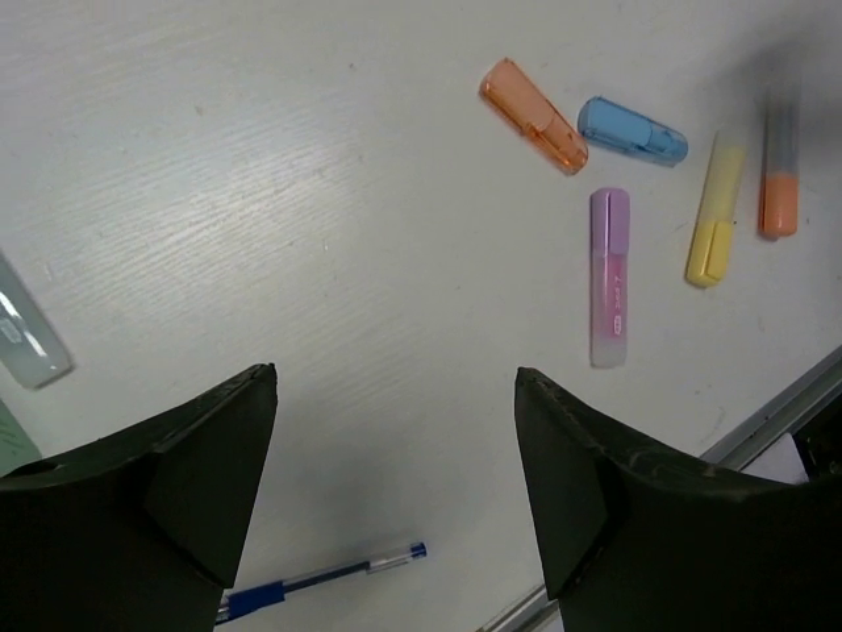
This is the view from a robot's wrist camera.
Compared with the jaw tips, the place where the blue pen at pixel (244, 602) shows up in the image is lower.
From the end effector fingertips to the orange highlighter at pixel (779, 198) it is 37.7 cm.
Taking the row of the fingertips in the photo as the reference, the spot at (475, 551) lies below it.
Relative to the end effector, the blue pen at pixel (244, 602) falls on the left.
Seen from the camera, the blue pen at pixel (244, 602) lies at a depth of 27.9 cm.
